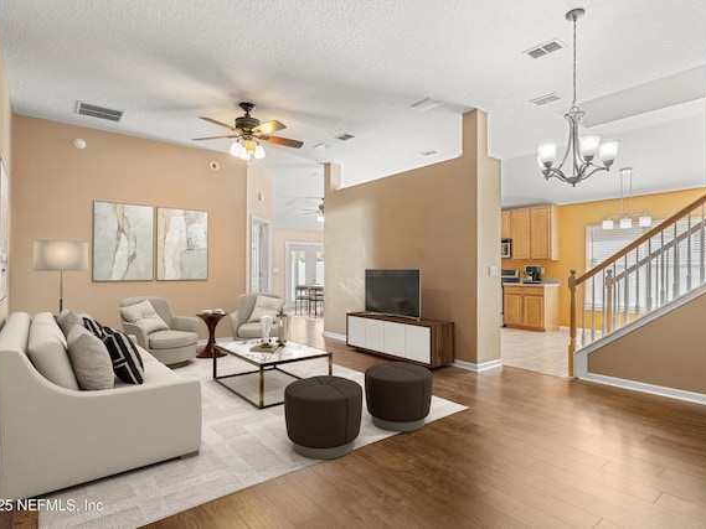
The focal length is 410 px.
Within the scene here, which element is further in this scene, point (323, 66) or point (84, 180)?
point (84, 180)

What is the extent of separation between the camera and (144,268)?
5981mm

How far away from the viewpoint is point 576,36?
10.8 ft

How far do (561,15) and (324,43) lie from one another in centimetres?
186

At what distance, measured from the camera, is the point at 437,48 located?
3544 mm

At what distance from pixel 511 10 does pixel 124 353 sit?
11.9 feet

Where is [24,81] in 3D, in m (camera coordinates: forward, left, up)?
(4.25, 3.31, 1.85)

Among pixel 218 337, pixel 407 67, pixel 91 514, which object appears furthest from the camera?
pixel 218 337

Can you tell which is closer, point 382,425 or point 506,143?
point 382,425

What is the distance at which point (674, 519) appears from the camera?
6.53ft

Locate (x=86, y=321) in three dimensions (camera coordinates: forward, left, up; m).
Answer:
(3.38, 2.15, -0.46)

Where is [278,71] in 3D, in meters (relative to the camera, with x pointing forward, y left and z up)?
(3.99, 0.71, 1.87)

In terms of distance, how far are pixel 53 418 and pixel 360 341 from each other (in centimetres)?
410

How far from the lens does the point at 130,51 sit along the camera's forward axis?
143 inches

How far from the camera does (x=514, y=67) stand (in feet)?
12.6

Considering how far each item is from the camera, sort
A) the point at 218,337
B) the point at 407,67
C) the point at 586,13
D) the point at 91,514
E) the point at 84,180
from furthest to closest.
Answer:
the point at 218,337 > the point at 84,180 > the point at 407,67 > the point at 586,13 > the point at 91,514

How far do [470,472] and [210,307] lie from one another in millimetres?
5099

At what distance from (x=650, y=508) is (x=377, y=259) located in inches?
184

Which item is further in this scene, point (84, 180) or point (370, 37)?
point (84, 180)

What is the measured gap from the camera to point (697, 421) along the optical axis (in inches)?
127

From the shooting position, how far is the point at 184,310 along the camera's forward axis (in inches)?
250

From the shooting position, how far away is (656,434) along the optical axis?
3.00 metres

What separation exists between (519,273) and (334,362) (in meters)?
5.44
